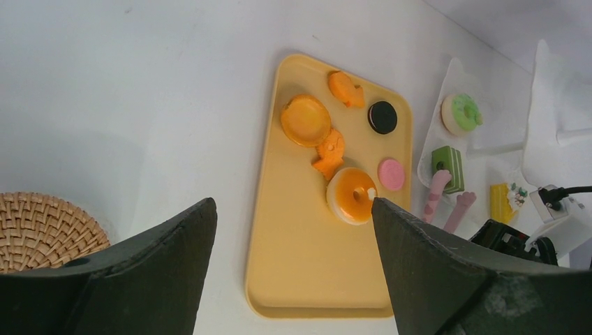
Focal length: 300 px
- remaining end effector advance to the black round at column 381, row 112: 10in
- the black round at column 381, row 112 horizontal offset from tool tip: right 5in
- lateral correction for the pink round at column 391, row 174: right 5in
- camera depth of the tan board at column 315, row 276: 14in
- fingertip plane to the pink round at column 391, row 174: 7in
- lateral correction for the tan board at column 315, row 276: right
